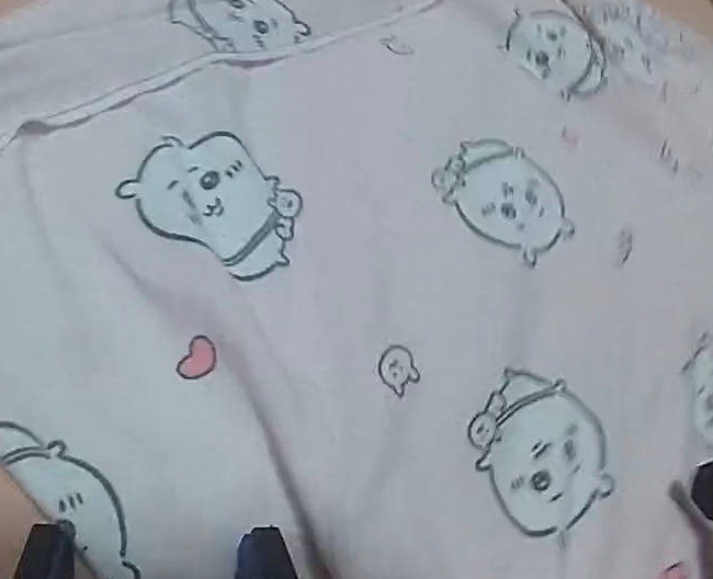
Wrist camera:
Please report the distance between the lens and pixel column 4, row 558. Use millimeters. A rough figure will do.
about 106 millimetres
Report the point-to-point distance between pixel column 549, row 553 and pixel column 328, row 478. Use millimeters. A rough figure will do.
about 62 millimetres
Distance, pixel column 428, row 258 to pixel column 147, row 514? Use millimeters. A rough figure will do.
about 99 millimetres
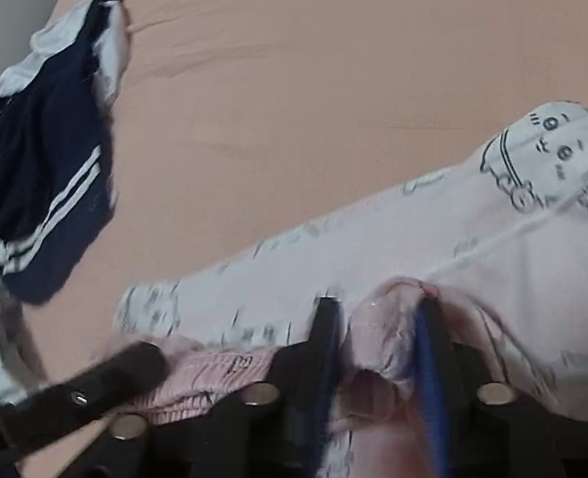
Please report the distance between the lens and pixel column 472, row 9. Use millimeters. A rough figure will do.
about 148 millimetres
Report the point-to-point distance between pixel column 271, row 405 and pixel column 256, row 202. Use millimeters. A rough figure will do.
about 124 millimetres
Distance, pixel column 472, row 9 to pixel column 50, row 144? Use millimeters. A rough figure will do.
about 383 millimetres
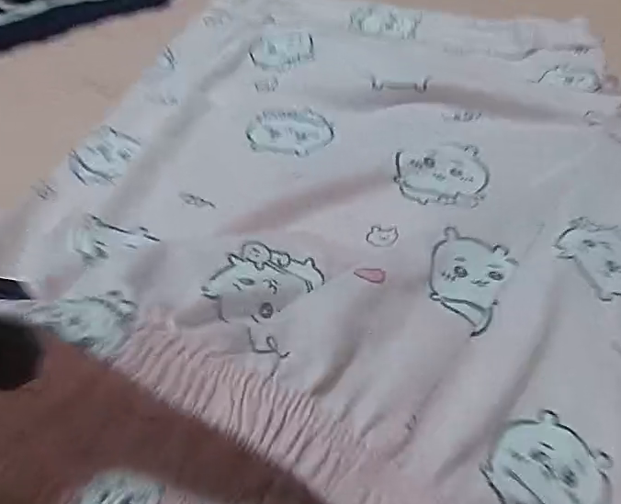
Please report the distance between the lens and pixel column 2, row 495. Use millimeters. A rough figure will do.
about 132 millimetres
Report the point-to-point distance between pixel column 184, row 10 and pixel column 141, row 94. Use millimeters. A rough figure will do.
about 118 millimetres
Distance, pixel column 34, row 41 to pixel column 63, row 130? Use millimeters. A rough figure will do.
about 149 millimetres
